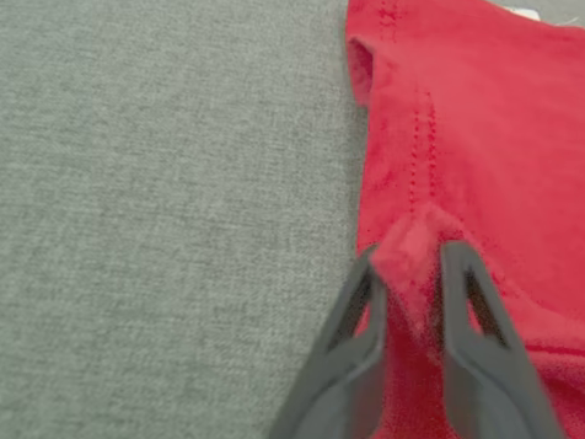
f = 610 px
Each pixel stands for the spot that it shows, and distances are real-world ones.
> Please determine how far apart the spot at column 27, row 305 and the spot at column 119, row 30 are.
Close to 10.5 centimetres.
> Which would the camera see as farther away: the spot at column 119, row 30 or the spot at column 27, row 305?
The spot at column 119, row 30 is the farther one.
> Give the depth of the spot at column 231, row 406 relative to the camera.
The camera is 12.0 centimetres from the spot at column 231, row 406.
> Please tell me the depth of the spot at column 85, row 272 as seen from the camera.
The depth is 13.7 centimetres.
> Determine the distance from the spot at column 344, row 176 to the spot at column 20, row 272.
Around 7.8 centimetres, point to point.
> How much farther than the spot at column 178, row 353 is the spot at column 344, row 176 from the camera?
by 3.6 centimetres
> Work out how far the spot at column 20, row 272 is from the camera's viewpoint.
13.6 centimetres, roughly.
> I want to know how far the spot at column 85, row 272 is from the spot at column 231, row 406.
Estimated: 4.4 centimetres.
